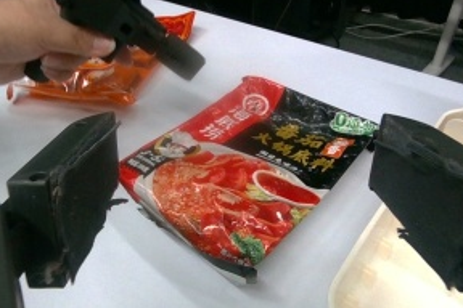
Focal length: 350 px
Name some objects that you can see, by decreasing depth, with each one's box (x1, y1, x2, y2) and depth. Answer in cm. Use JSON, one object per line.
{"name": "orange plastic packet", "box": [6, 11, 195, 106], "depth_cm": 41.7}
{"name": "red black food packet", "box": [119, 77, 378, 282], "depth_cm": 26.2}

